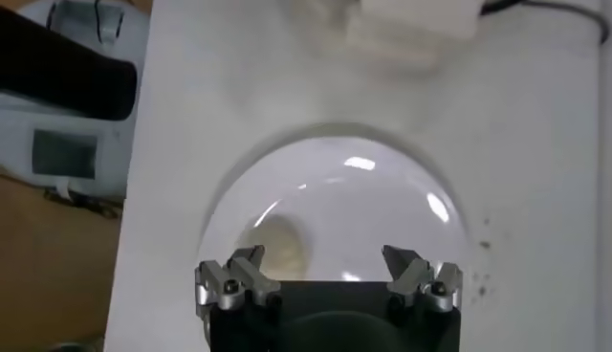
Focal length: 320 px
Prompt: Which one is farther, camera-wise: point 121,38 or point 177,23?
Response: point 121,38

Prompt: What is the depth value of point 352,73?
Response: 15.8 inches

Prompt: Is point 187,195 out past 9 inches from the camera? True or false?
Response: true

